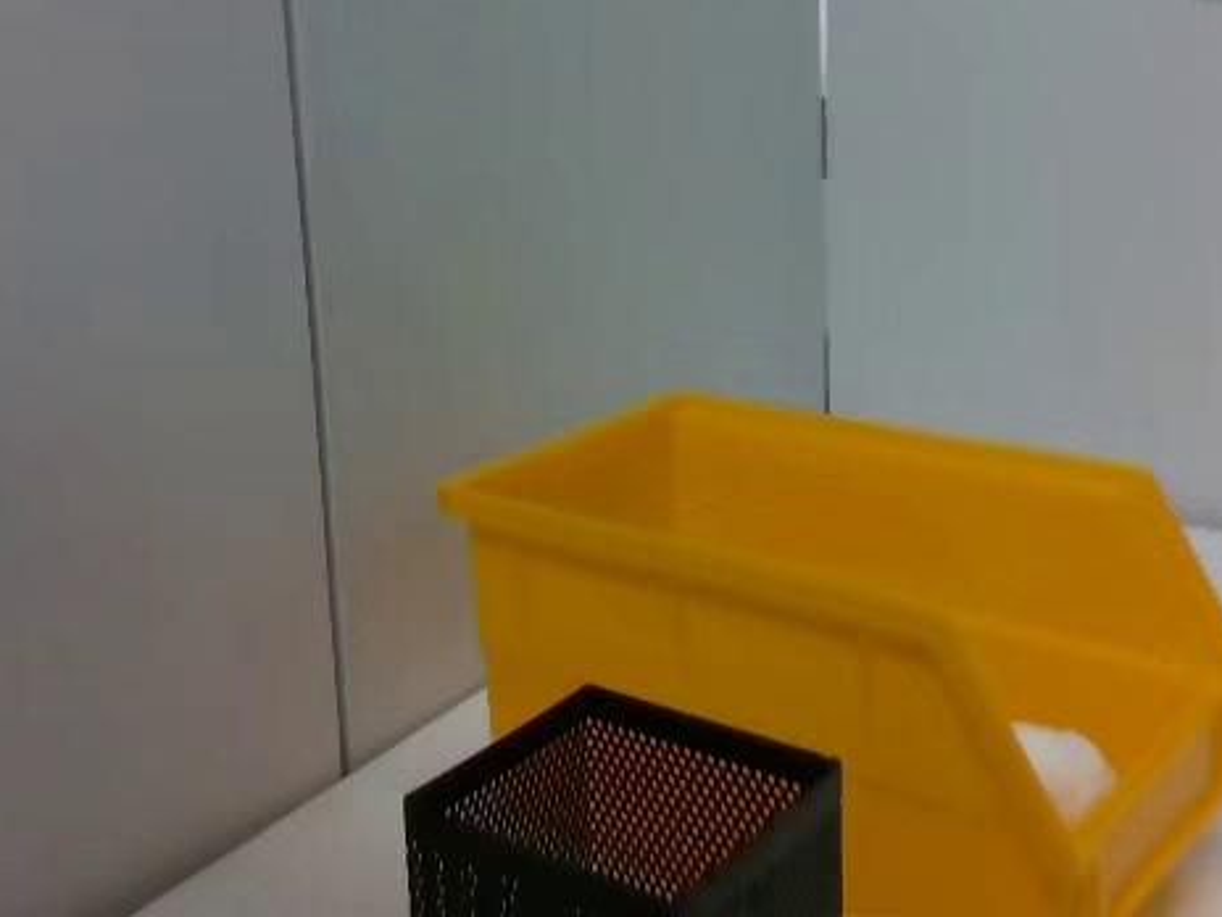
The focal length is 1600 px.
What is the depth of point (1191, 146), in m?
0.785
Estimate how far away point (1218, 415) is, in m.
0.801
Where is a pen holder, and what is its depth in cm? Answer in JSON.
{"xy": [625, 812], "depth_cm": 40.6}
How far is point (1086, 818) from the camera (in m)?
0.427
